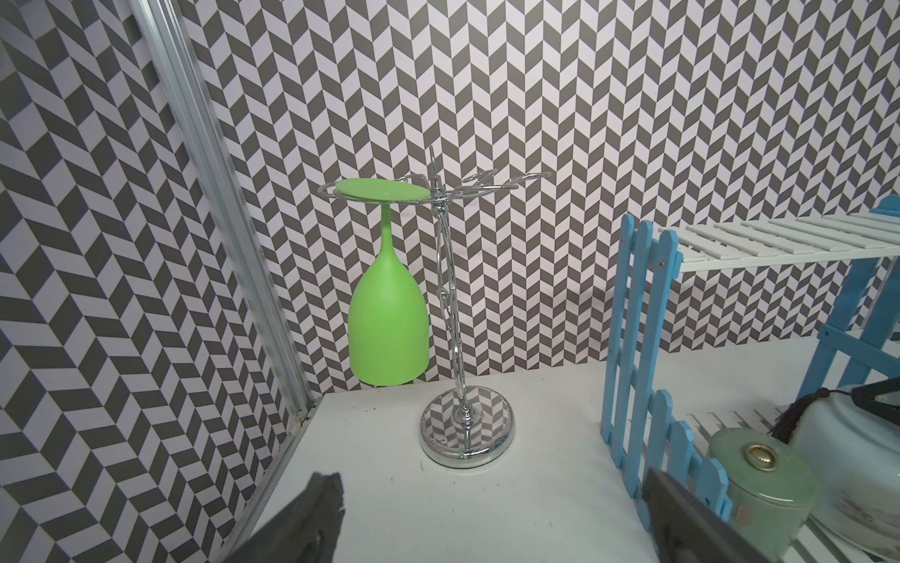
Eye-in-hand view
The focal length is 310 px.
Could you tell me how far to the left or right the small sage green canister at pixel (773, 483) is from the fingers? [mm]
Close to 265mm right.
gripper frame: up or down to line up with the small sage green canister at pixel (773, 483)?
Move the gripper down.
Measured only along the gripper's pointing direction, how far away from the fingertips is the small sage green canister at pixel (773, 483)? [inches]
Still 4.7in.
